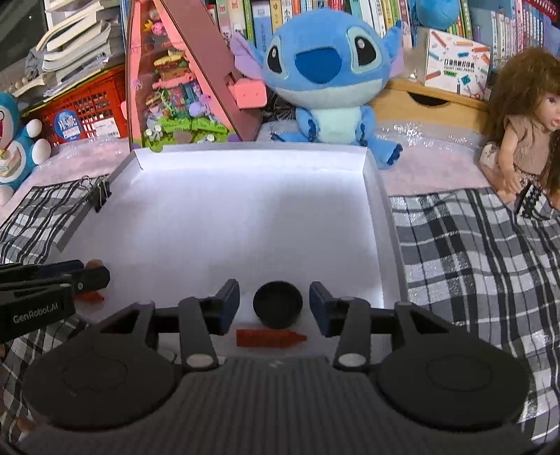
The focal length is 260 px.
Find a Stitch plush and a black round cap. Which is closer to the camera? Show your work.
Stitch plush: pixel (326, 81), depth ~ 23.1 cm
Black round cap: pixel (277, 305), depth ~ 17.1 cm
Comparison: 17.1 < 23.1
Answer: black round cap
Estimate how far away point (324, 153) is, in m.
0.275
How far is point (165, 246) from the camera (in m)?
0.223
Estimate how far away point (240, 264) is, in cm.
20.8
